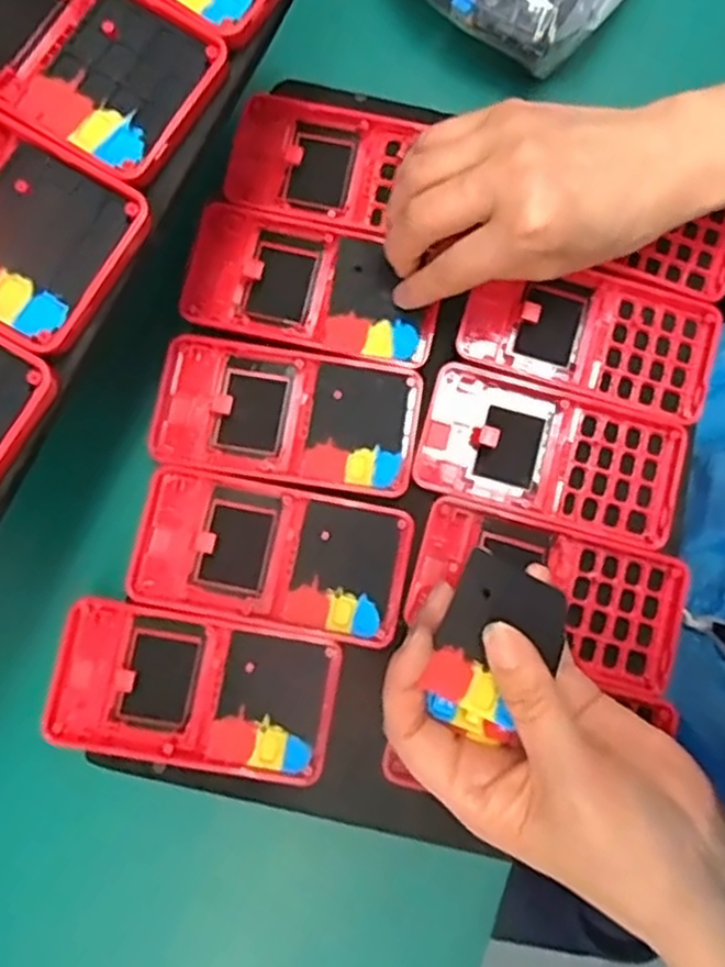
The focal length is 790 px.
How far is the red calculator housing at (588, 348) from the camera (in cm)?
38.7
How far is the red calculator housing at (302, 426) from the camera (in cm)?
37.7
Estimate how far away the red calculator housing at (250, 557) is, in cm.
36.2
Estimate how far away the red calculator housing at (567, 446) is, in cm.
37.7
